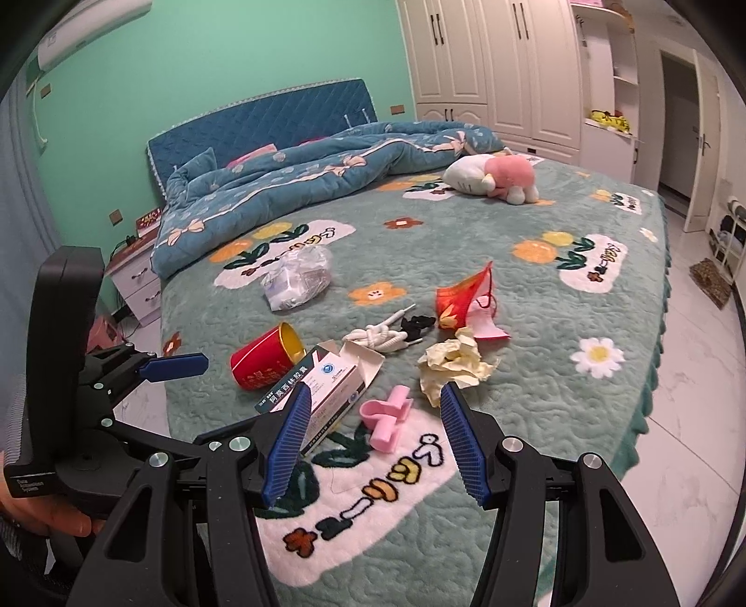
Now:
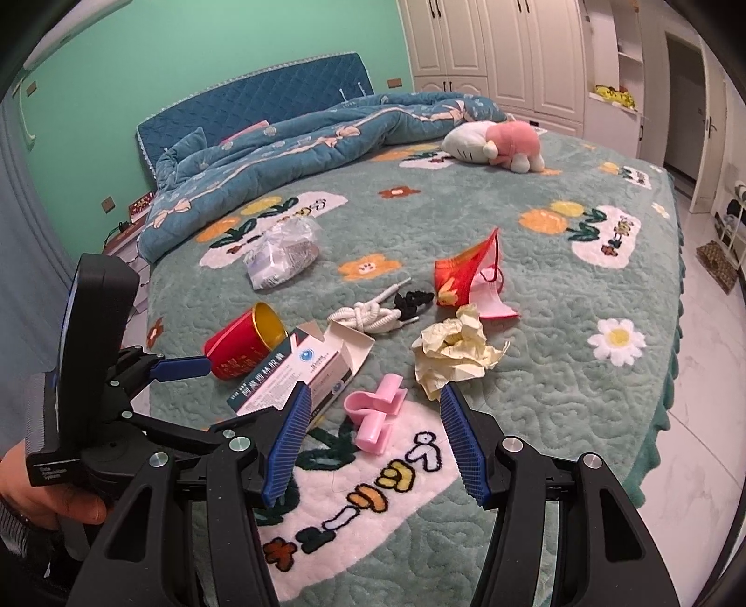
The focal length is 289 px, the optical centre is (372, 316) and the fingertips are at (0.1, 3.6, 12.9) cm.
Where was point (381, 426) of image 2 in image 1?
[391, 429]
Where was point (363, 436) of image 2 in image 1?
[377, 437]
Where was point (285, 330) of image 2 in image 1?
[304, 348]
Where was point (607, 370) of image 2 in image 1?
[587, 382]
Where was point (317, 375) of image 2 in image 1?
[338, 385]
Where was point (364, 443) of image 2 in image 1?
[377, 443]
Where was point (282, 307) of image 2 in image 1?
[299, 327]
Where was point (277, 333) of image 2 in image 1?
[297, 350]
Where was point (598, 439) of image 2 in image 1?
[578, 439]
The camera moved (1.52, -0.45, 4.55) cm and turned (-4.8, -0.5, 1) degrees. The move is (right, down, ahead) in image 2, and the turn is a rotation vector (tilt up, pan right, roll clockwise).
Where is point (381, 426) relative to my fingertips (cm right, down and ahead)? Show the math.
Match in image 1: (391, 429)
Lens distortion: small
Without the rotation = (391, 429) rotated by (4.8, 0.5, -1) degrees = (395, 402)
Parallax in y = 402 - 426 = -24 px
Pixels from centre = 402 - 316 = 86 px
Depth = (focal length * move down - pixels from centre * move ahead) / parallax = (289 * (-0.45) - 86 * 4.55) / (-24) = (-130.05 - 391.3) / (-24) = -521.35 / (-24) = 21.7 cm
Right of the camera ≈ 0.7 cm
Down from the camera ≈ 8.6 cm
From the fingertips = (right, down, depth) - fingertips = (0.7, 8.6, 21.7) - (0.1, 3.6, 12.9) = (0.6, 5.0, 8.8) cm
Between the fingers? no
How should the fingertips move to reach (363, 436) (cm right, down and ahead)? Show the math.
Match in image 1: (377, 437)
Lens distortion: small
Without the rotation = (377, 437) rotated by (4.8, 0.5, -1) degrees = (381, 409)
Parallax in y = 409 - 436 = -27 px
Pixels from centre = 409 - 316 = 93 px
Depth = (focal length * move down - pixels from centre * move ahead) / parallax = (289 * (-0.45) - 93 * 4.55) / (-27) = (-130.05 - 423.15) / (-27) = -553.2 / (-27) = 20.5 cm
Right of the camera ≈ -0.6 cm
Down from the camera ≈ 9.0 cm
From the fingertips = (right, down, depth) - fingertips = (-0.6, 9.0, 20.5) - (0.1, 3.6, 12.9) = (-0.7, 5.4, 7.6) cm
Between the fingers? no
